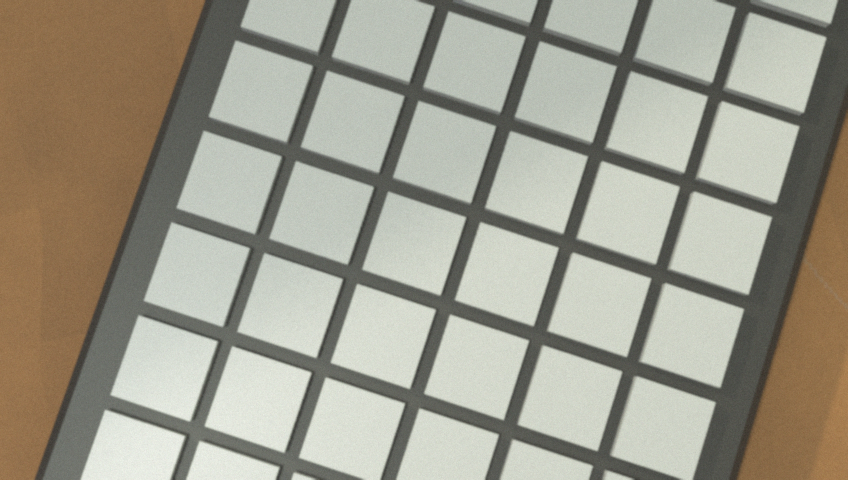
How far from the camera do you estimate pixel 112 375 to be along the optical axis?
0.824 feet

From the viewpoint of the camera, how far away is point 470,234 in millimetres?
256

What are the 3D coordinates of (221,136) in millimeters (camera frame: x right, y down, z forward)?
(-40, -20, 256)

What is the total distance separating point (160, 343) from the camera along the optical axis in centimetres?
24.9

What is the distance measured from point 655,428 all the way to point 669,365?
0.012 m

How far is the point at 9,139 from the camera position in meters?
0.269

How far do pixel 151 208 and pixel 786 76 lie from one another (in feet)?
0.421

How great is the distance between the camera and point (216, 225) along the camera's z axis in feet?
0.835

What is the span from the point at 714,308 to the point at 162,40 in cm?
12.6

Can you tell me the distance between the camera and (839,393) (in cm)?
26.8

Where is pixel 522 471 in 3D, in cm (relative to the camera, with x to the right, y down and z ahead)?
(1.9, 4.4, 24.8)

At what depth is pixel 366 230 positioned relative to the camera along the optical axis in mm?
255

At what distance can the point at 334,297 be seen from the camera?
0.823 feet

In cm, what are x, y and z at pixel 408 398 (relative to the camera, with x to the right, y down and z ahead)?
(-0.3, 3.1, 25.2)

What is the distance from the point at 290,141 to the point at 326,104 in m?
0.010

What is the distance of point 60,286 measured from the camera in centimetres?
26.7

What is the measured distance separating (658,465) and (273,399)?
0.246 feet
